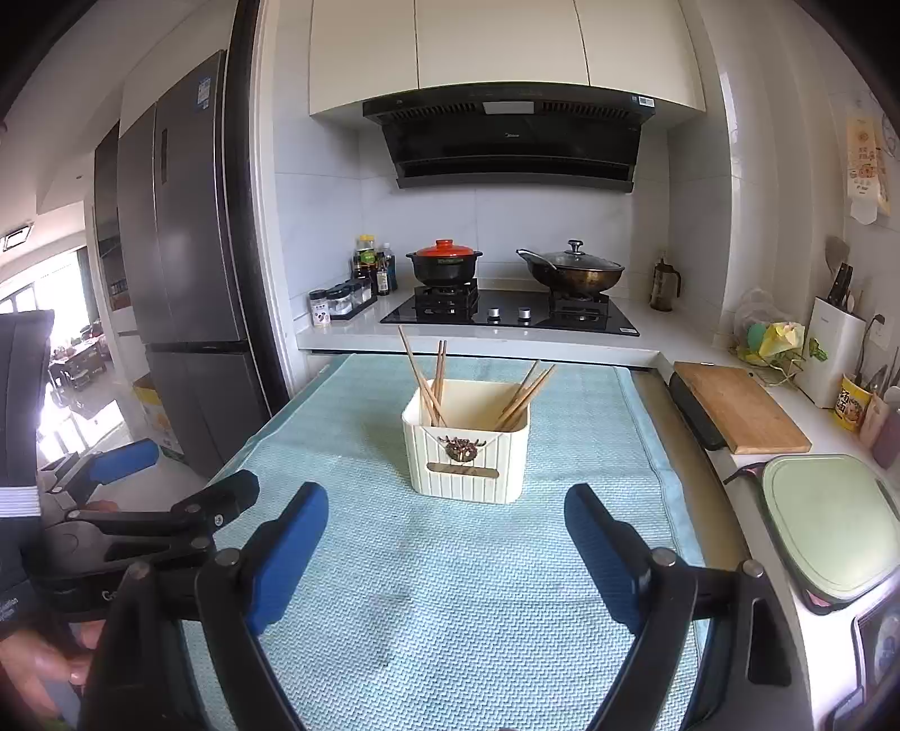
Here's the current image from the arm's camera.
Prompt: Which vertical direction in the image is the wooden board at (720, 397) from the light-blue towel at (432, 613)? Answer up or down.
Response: up

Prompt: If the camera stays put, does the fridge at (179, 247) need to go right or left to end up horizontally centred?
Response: right

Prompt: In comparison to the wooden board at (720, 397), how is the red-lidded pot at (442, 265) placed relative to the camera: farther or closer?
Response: farther

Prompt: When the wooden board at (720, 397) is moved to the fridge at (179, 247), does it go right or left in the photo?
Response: left

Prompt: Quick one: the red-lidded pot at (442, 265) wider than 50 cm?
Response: no

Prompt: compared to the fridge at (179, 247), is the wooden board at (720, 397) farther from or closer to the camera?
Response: closer

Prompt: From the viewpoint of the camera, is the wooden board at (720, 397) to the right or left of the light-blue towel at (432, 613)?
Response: right

